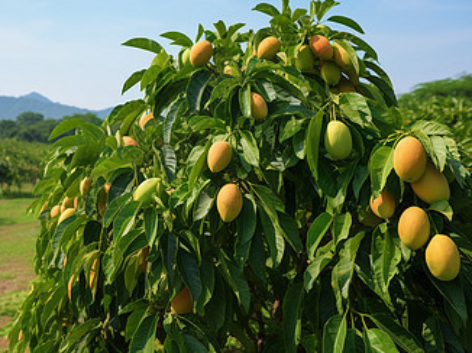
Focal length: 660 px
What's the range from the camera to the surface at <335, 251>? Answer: Somewhere near 1.68 m.
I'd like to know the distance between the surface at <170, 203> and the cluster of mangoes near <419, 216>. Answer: Just about 0.61 m.
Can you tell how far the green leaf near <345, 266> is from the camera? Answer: Estimated at 1.63 m.
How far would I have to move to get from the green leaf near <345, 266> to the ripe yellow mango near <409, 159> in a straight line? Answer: About 0.31 m, straight-line.
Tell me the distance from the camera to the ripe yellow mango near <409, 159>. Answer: It's about 1.53 m away.
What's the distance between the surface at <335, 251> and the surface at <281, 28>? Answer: Roughly 0.68 m.
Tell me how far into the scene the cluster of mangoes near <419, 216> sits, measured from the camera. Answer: Its depth is about 1.57 m.
